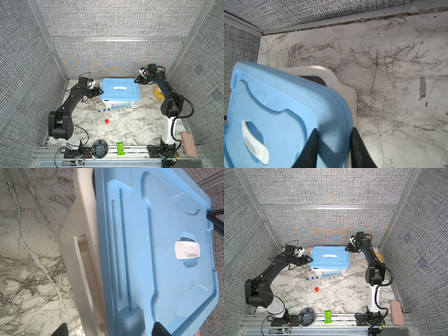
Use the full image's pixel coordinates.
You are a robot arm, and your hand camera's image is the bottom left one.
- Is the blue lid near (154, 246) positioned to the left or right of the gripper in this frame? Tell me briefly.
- Right.
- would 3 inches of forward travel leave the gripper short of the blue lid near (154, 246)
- No
